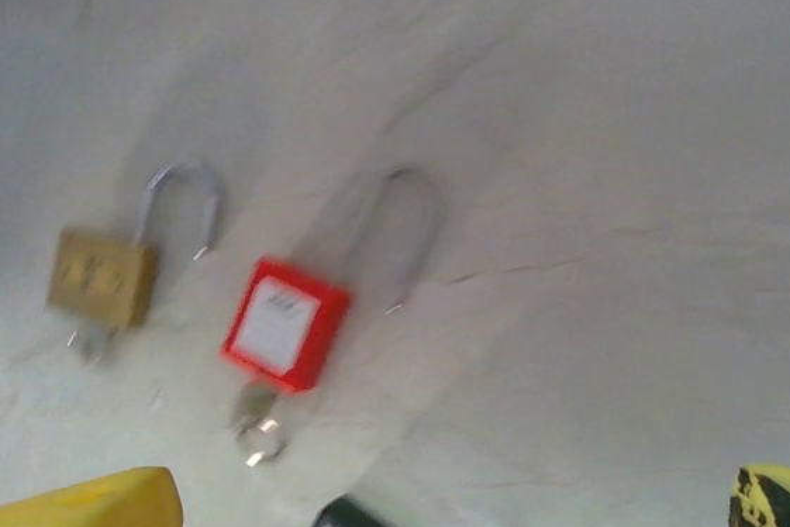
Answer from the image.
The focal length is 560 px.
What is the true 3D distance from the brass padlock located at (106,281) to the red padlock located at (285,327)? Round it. 10 cm
